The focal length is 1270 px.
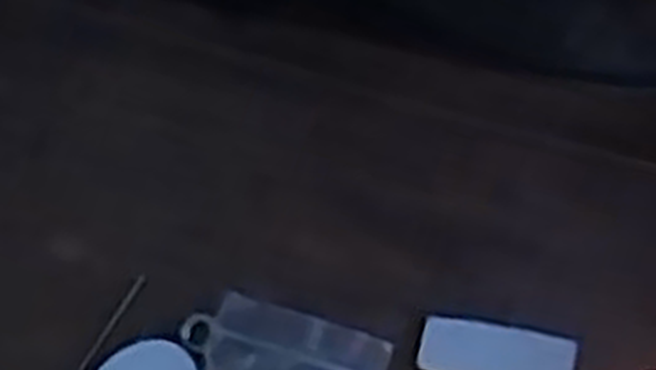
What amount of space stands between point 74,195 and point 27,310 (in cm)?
3.0

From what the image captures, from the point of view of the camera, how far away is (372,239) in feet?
0.995

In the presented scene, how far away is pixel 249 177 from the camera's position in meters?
0.311

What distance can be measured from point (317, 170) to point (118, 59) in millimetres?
58

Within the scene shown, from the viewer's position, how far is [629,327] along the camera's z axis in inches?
11.68

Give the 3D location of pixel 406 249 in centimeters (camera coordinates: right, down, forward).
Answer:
(1.9, 1.5, 30.2)

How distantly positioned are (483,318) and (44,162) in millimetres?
114

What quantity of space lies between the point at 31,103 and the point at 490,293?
123 millimetres

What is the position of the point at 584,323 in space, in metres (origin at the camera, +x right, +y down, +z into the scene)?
(0.060, 0.033, 0.297)

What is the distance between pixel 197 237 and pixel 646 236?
10.8cm

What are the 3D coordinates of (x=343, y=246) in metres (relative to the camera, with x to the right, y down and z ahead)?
(0.004, 0.015, 0.304)

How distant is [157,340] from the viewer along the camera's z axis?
29.6cm

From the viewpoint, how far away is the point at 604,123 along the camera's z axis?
1.012 feet

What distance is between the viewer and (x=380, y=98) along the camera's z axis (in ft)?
1.023

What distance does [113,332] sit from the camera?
0.999ft

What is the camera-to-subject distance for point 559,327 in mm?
297

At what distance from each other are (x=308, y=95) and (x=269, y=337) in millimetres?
61

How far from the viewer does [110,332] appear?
0.304 metres
